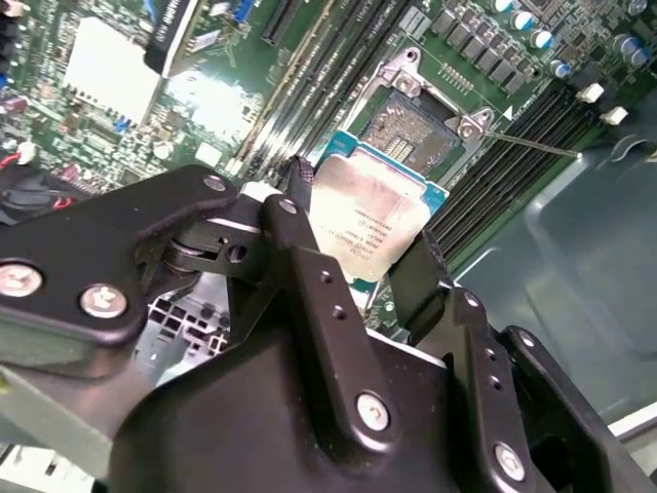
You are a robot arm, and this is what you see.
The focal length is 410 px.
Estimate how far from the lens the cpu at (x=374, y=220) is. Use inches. 5.8 in.
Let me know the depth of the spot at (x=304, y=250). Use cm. 9.4 cm.
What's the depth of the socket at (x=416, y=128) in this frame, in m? 0.238 m.
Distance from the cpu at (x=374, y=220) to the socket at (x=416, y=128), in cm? 11.4 cm.
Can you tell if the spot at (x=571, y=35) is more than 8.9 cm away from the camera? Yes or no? Yes.
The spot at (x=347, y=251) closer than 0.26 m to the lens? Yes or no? Yes.
